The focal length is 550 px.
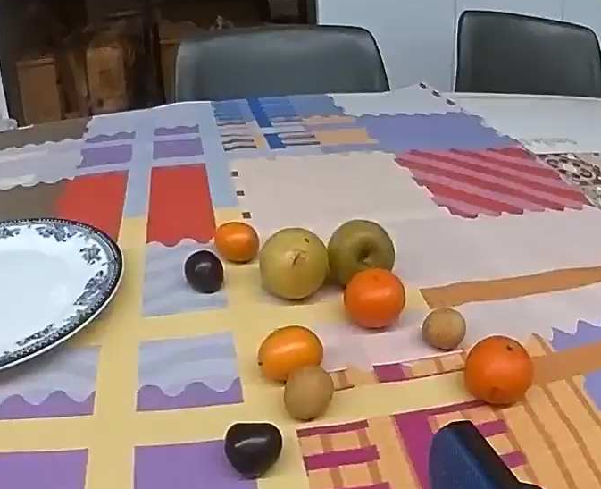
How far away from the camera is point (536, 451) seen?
272 millimetres

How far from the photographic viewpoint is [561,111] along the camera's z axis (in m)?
0.88

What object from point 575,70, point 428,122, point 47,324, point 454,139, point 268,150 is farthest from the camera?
point 575,70

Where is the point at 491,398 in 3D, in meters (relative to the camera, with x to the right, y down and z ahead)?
(0.112, 0.085, 0.294)

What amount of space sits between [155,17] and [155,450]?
1.32 m

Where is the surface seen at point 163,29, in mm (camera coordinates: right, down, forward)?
(-351, -585, 1374)

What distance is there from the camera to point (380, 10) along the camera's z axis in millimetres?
1328

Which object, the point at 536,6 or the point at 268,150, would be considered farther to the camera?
the point at 536,6

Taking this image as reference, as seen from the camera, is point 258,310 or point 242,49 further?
point 242,49

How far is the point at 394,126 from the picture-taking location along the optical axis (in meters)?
0.74

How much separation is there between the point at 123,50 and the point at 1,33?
0.35 meters

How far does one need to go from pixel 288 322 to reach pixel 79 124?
55.9cm

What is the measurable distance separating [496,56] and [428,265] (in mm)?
834

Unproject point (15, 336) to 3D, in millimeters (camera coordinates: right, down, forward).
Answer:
(-190, 62, 331)

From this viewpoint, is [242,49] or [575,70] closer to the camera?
[242,49]

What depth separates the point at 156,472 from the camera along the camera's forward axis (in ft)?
0.83

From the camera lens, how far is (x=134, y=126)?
738mm

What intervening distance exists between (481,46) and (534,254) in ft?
2.55

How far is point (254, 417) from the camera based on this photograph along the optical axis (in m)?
0.29

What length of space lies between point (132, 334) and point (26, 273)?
0.423 ft

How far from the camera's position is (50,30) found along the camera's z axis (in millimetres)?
1359

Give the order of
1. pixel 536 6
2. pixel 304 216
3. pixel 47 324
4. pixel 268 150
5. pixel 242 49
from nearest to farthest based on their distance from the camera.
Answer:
1. pixel 47 324
2. pixel 304 216
3. pixel 268 150
4. pixel 242 49
5. pixel 536 6

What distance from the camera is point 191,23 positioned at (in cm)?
143.2
